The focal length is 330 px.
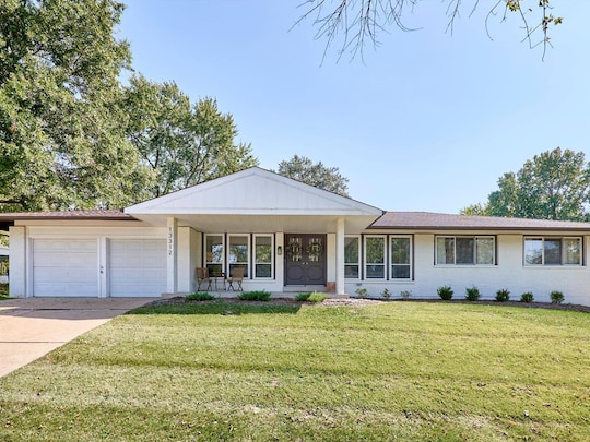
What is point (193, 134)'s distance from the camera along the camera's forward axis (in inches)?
998

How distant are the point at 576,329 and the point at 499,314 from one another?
1567mm

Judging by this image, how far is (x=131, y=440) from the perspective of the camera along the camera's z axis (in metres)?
3.13

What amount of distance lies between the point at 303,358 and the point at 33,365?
12.8 feet

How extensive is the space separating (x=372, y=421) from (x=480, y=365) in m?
2.57

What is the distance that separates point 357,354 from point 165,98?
24851 mm

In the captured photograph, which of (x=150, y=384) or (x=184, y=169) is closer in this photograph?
(x=150, y=384)

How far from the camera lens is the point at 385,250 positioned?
12.7 meters

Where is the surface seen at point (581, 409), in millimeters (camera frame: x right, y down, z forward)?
(3468, 2286, 3952)

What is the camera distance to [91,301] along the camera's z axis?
33.9ft

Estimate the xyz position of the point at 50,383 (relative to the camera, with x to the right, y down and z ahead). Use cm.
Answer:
(-310, 207, 420)

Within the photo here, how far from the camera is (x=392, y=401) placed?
3946 mm

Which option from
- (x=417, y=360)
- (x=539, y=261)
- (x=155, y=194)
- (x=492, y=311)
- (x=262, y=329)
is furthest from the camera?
(x=155, y=194)

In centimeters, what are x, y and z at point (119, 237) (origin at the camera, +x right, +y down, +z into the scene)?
(-622, 59, 1172)

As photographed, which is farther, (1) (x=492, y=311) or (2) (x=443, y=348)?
(1) (x=492, y=311)

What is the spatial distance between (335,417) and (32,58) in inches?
676

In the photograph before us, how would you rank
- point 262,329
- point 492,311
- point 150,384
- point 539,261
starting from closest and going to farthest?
1. point 150,384
2. point 262,329
3. point 492,311
4. point 539,261

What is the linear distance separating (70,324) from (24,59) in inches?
479

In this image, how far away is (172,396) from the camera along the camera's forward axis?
393cm

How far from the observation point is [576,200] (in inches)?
1340

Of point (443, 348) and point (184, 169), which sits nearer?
point (443, 348)

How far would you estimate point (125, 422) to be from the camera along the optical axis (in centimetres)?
340

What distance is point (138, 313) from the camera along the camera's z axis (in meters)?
7.96
